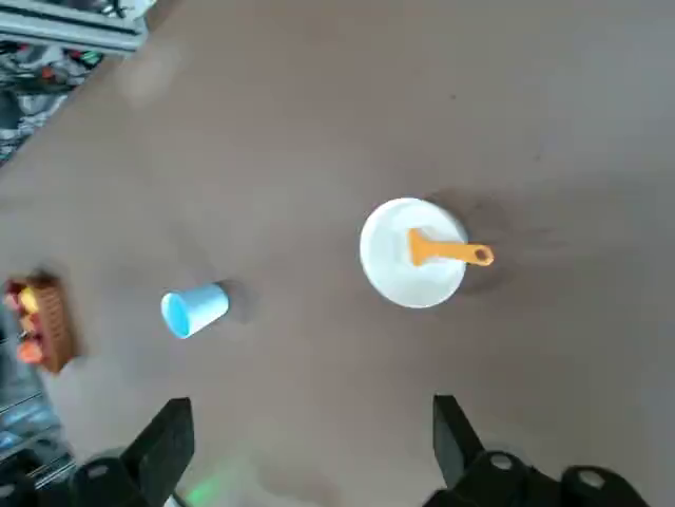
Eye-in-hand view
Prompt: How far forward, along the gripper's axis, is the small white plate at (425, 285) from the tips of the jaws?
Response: about 294 millimeters

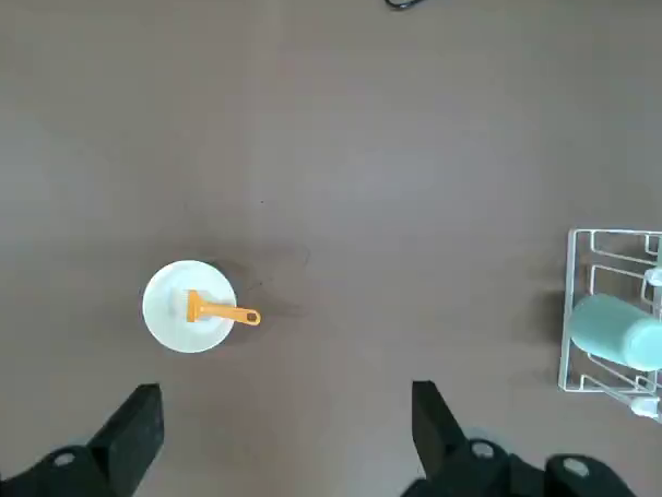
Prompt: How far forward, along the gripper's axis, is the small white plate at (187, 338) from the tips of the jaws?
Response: about 391 millimeters

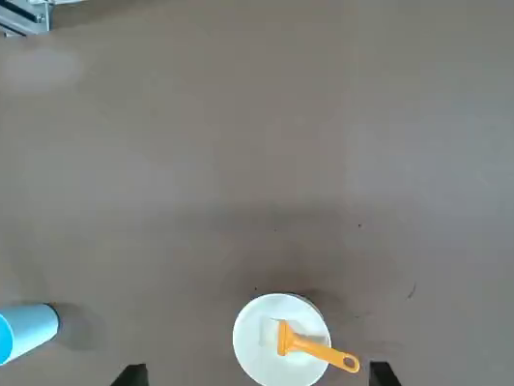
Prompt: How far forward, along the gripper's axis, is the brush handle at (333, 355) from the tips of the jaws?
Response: about 252 millimeters

